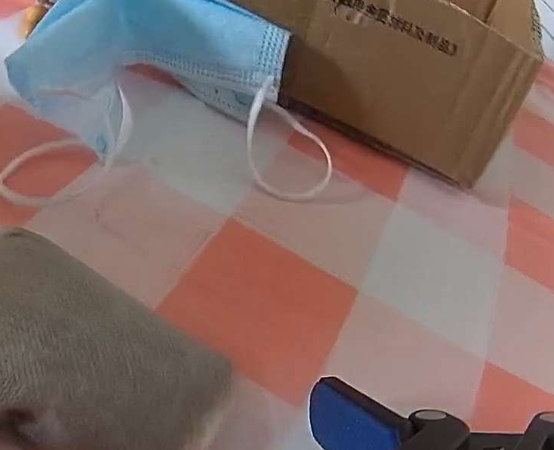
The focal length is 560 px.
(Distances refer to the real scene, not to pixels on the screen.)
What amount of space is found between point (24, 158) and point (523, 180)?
25.2cm

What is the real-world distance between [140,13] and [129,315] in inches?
5.68

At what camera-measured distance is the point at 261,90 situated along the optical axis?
225 mm

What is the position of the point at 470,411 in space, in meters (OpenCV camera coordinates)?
(0.070, 0.062, 0.182)

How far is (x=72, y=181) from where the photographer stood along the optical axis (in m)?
0.201

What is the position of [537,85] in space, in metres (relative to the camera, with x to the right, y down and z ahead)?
(0.206, -0.105, 0.396)

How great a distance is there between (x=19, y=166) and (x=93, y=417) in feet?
0.367

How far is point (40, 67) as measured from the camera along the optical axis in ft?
0.600

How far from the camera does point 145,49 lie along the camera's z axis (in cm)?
24.0

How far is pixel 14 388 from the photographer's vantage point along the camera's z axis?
123 mm

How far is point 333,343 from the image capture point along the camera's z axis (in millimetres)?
187

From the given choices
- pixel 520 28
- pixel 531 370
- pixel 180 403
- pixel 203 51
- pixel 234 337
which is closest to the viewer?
pixel 180 403

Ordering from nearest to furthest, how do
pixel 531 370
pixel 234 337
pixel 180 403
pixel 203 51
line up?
pixel 180 403 → pixel 234 337 → pixel 531 370 → pixel 203 51

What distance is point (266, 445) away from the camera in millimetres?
154

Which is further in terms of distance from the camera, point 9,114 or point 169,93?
point 169,93

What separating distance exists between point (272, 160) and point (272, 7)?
68mm

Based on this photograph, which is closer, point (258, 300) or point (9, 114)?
point (258, 300)

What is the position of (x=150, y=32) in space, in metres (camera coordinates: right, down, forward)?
(-0.053, -0.085, 0.236)

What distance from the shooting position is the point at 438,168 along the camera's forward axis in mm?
259

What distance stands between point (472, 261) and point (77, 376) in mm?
171

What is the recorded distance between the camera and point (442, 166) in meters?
0.257

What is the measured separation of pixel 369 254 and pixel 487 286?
56 millimetres
